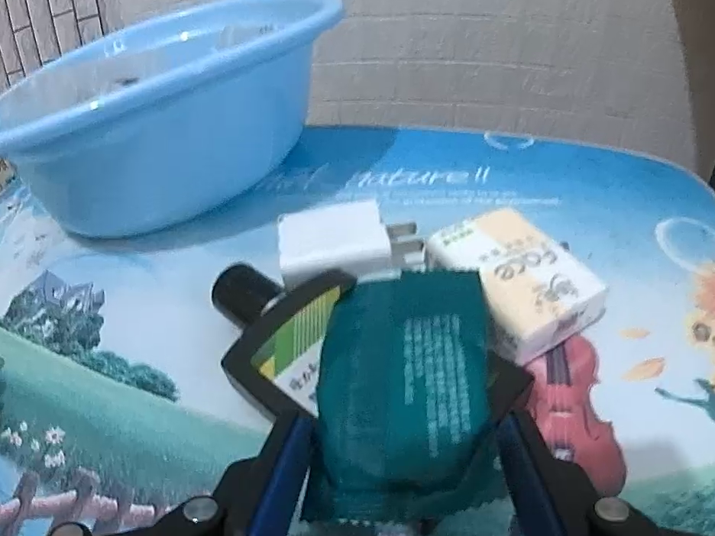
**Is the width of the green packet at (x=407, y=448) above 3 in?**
Nope.

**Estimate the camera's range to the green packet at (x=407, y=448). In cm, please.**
11.1

